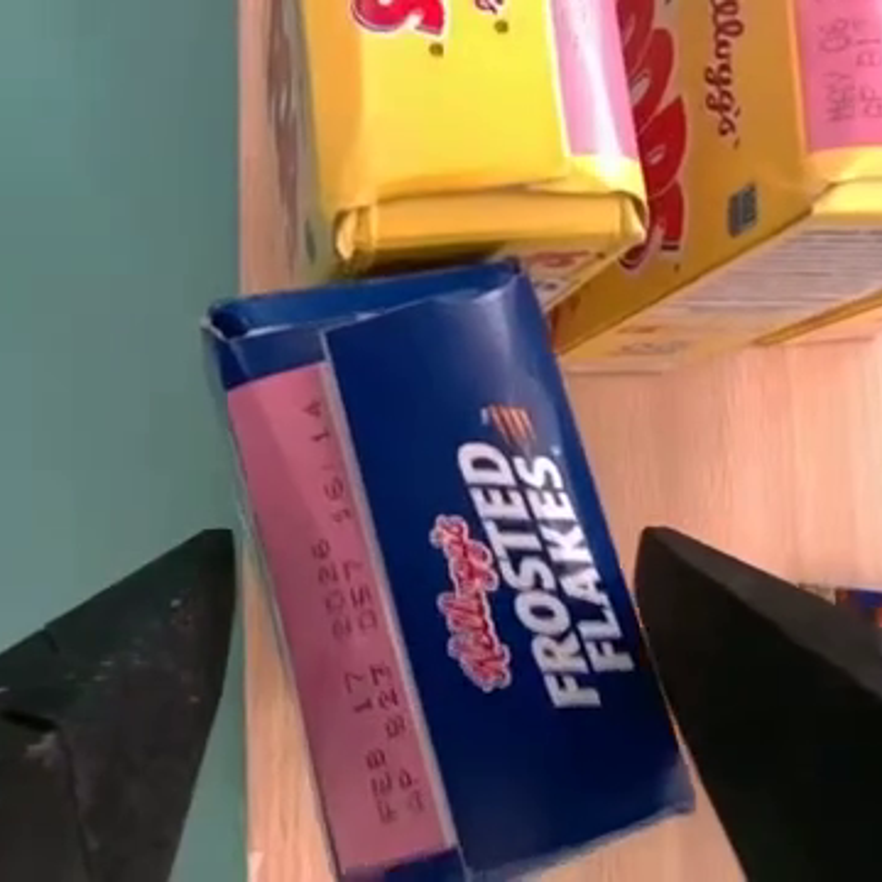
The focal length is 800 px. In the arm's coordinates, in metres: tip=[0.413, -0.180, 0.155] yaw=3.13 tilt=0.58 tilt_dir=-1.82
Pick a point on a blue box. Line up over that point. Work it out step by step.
Blue box: at (447, 589)
Spot straight below the gripper: (458, 571)
Offset right in the image ≈ -0.007 m
Offset up in the image ≈ -0.003 m
Image right, in the arm's axes = (cos(yaw), sin(yaw)) = (cos(3.13), sin(3.13)) = (-1.000, 0.012)
Image up, in the arm's axes = (-sin(yaw), cos(yaw)) = (-0.012, -1.000)
Move = offset right × image right + offset up × image up = -0.007 × (-1.000, 0.012) + (-0.003) × (-0.012, -1.000) = (0.007, 0.003) m
Goal = tip + move = (0.413, -0.180) + (0.007, 0.003) = (0.420, -0.177) m
Distance to move = √(0.007² + 0.003²) = 0.008 m
Lined up already (within 0.02 m)? 0.008 < 0.02, so yes
